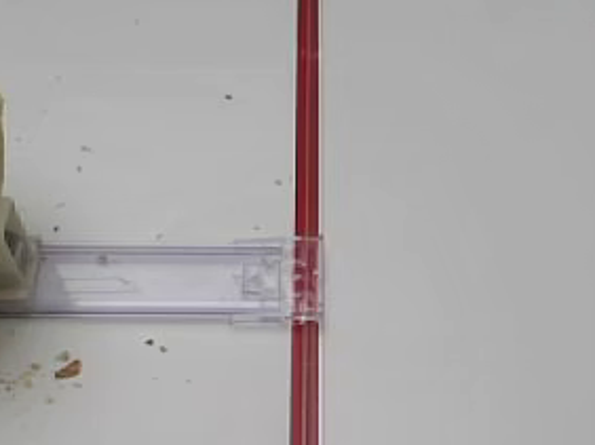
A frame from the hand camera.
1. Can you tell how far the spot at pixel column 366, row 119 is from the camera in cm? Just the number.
46
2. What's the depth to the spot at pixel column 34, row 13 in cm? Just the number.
51
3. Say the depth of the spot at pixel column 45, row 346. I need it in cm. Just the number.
39
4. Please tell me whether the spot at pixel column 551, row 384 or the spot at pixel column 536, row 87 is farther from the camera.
spot at pixel column 536, row 87
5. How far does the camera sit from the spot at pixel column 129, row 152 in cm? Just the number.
45
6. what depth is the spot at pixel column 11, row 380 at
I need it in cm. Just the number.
38
